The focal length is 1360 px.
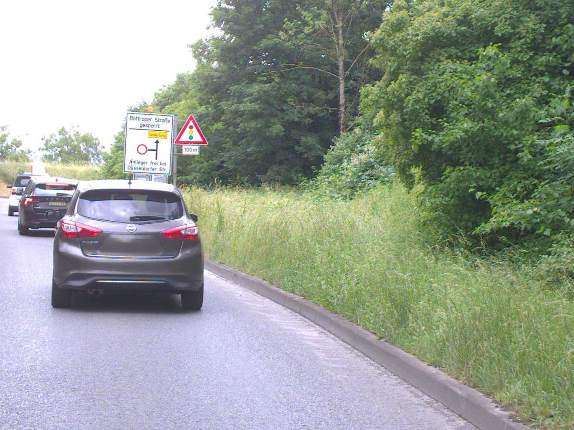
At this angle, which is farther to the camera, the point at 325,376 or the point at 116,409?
the point at 325,376

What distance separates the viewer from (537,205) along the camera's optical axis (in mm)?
17124

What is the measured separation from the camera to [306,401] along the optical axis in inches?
378

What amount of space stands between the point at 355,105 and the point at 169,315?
3590 centimetres

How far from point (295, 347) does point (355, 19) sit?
3930 cm

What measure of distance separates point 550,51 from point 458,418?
395 inches

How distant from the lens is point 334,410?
9.45 m

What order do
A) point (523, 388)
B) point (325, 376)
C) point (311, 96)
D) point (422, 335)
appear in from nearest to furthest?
1. point (523, 388)
2. point (325, 376)
3. point (422, 335)
4. point (311, 96)

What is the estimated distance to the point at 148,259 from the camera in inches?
600

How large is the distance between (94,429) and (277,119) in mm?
43530

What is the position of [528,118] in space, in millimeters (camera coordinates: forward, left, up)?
(16683, -2966, 1178)

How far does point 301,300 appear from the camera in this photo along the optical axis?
1662 cm

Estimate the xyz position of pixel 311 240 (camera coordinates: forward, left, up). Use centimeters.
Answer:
(1841, -33, -35)

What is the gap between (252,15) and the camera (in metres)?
54.7

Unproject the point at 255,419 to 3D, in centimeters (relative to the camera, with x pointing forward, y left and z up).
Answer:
(891, 21, -133)

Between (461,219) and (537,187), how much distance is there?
1.80 meters

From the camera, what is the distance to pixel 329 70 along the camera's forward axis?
5312 centimetres

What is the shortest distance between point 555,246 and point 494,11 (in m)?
4.00

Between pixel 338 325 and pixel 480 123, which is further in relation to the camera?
pixel 480 123

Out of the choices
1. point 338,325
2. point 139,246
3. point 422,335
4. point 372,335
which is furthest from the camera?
point 139,246

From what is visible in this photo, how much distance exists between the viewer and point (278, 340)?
527 inches

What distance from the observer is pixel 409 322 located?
12261 millimetres

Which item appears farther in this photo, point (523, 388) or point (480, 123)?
point (480, 123)
